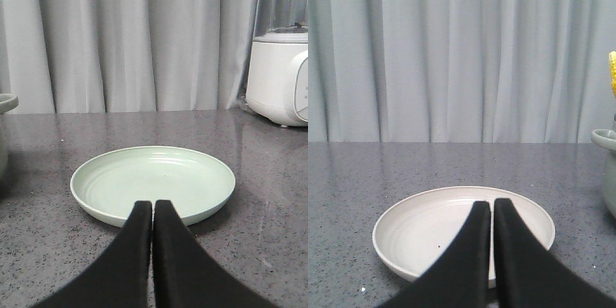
The white plate seen at (421, 225) sits 280 millimeters from the gripper's fingertips.
